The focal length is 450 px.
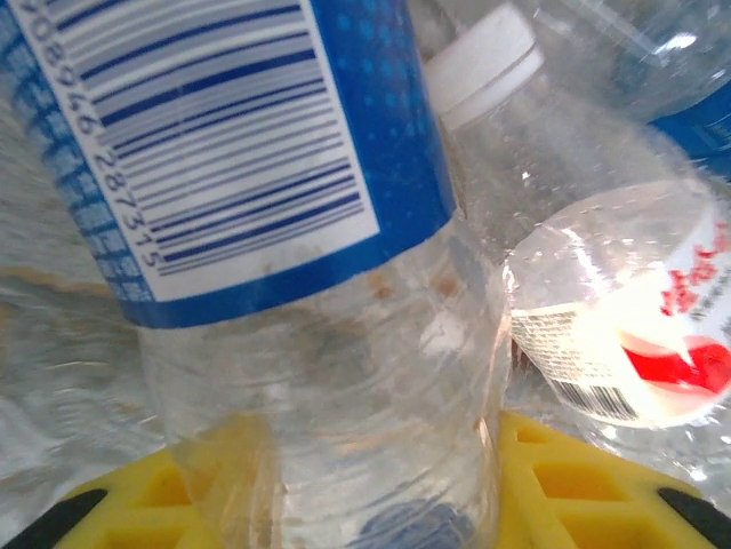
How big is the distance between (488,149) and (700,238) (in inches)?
2.34

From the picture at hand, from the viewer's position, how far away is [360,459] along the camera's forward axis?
0.06m

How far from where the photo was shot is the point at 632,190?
11.5 centimetres

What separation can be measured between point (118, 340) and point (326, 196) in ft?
0.32

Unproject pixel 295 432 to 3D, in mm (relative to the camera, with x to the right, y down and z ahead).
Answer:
(-11, 22, 63)

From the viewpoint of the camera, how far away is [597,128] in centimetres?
11.5

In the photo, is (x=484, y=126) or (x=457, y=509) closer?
(x=457, y=509)

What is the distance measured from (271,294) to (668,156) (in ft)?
0.36

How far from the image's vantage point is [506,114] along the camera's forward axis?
0.12 meters

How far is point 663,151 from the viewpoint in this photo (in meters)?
0.11

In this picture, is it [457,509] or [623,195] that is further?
[623,195]

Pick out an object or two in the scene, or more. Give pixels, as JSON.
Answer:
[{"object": "clear blue-labelled bottle", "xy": [251, 172]}]

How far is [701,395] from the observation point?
0.12m

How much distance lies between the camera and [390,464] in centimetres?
6.1

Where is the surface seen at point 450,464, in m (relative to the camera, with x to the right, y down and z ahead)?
(0.011, 0.027, 0.064)

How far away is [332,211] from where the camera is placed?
6.0 centimetres

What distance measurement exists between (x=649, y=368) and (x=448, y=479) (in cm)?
8.8

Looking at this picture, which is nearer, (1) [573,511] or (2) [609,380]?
(1) [573,511]
